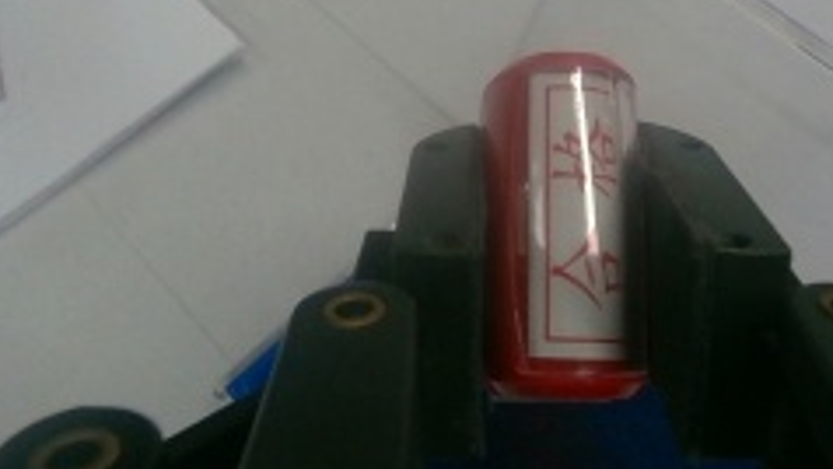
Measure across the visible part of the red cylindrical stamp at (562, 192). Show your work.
True size ≈ 4.4 cm
Edges: (560, 53), (565, 396)
Size in the image = √((565 - 560)² + (396 - 53)²) = 343 px
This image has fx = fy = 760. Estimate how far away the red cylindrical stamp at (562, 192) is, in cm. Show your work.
Depth = focal length · true size / size in the image = 760 · 4.4 / 343 = 9.7 cm
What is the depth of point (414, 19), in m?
0.252
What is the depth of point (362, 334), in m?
0.068
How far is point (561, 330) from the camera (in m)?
0.090
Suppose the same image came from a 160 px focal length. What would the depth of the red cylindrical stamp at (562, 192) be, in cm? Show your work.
Depth = focal length · true size / size in the image = 160 · 4.4 / 343 = 2.1 cm
